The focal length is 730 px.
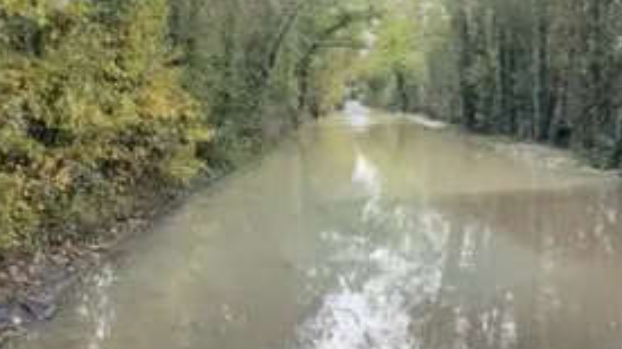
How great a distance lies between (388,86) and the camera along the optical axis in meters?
66.7

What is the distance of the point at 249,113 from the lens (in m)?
19.8

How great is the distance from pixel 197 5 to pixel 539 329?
11345 mm

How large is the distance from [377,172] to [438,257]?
9.24m

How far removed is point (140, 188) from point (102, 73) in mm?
2594

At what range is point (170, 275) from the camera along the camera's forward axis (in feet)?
26.4

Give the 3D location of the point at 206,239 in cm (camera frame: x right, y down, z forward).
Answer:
(-140, 89, 996)

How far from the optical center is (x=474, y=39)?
2913 centimetres

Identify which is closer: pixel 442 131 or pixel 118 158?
pixel 118 158

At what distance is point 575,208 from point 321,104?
111 ft

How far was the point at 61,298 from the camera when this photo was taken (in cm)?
699

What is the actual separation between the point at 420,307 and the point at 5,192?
411 centimetres

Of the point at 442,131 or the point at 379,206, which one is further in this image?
the point at 442,131

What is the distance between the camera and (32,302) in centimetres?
666

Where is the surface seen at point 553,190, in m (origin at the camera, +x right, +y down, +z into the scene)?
(4.63, 0.30, 13.67)

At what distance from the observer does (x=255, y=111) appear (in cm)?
2076

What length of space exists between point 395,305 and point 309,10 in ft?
59.8

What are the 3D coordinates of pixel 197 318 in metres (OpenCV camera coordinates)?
(-0.99, 1.27, 6.49)

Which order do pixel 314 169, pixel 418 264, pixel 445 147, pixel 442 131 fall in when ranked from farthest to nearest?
pixel 442 131 > pixel 445 147 > pixel 314 169 > pixel 418 264

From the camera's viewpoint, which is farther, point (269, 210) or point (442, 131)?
point (442, 131)

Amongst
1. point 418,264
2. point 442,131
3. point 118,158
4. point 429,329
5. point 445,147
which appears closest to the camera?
point 429,329

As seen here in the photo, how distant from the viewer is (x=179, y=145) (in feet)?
43.2

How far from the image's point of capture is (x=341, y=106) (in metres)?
66.4
